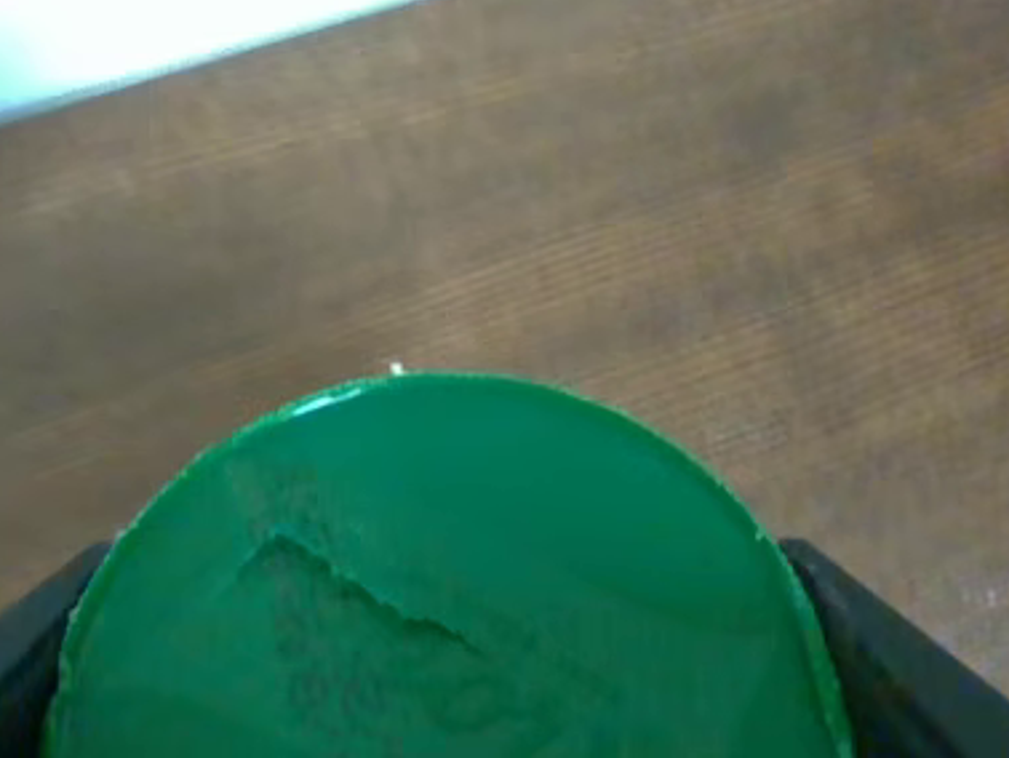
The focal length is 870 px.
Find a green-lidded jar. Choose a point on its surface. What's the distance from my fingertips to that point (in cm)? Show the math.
Where the fingertips would meet: at (436, 593), depth: about 9.5 cm
Green-lidded jar: at (441, 572), depth: about 6.9 cm
Ahead = object depth - fingertip depth = 6.9 - 9.5 = -2.6 cm
Right of the fingertips: about 0.0 cm
Down from the fingertips: about -1.1 cm
Distance = sqrt(ahead^2 + right^2 + down^2) = sqrt((-2.6)^2 + 0.0^2 + (-1.1)^2) = 2.8 cm
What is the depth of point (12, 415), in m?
0.197
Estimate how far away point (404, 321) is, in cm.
19.9
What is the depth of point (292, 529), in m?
0.071
